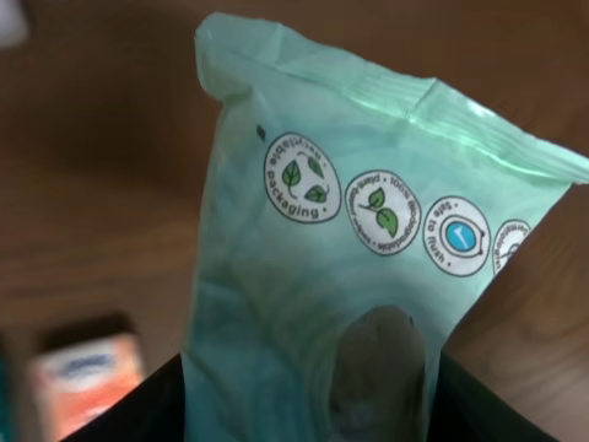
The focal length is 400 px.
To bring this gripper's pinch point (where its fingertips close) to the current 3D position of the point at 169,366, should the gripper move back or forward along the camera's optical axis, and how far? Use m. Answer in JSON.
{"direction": "back", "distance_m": 0.018}

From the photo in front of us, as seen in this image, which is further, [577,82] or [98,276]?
[577,82]

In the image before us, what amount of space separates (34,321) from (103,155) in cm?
12.0

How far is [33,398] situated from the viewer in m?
0.248

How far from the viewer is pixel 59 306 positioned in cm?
26.3

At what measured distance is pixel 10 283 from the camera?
25.6 centimetres

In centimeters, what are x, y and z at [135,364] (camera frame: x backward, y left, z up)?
(-26.6, 10.5, -9.5)

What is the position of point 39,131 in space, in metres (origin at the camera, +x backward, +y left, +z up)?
(-0.280, 0.176, 0.062)

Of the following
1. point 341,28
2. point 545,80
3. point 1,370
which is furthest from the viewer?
point 545,80

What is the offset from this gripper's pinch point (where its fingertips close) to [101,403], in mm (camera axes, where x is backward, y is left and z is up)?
(-153, 122, -79)

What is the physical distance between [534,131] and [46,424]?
565 millimetres

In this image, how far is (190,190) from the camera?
1.021 ft

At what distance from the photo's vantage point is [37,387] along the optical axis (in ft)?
0.819

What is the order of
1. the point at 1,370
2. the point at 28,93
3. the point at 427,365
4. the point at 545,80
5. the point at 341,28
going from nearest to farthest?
1. the point at 427,365
2. the point at 1,370
3. the point at 28,93
4. the point at 341,28
5. the point at 545,80

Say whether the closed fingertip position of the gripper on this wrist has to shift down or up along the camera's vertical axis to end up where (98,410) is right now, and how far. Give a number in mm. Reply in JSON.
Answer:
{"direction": "down", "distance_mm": 83}

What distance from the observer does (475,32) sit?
0.484 m

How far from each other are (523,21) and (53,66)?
56.5cm

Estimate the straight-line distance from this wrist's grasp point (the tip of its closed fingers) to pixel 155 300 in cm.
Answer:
21.6

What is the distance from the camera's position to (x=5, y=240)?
0.260 meters

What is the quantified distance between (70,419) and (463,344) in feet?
1.070

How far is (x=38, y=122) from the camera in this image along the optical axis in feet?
0.922

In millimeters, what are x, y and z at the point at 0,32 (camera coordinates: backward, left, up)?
(-281, 204, 131)

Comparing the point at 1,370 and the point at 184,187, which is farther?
the point at 184,187

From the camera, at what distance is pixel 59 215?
27.4 cm

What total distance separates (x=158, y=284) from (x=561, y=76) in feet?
1.914

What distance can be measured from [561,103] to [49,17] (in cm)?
58.7

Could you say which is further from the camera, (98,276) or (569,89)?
(569,89)
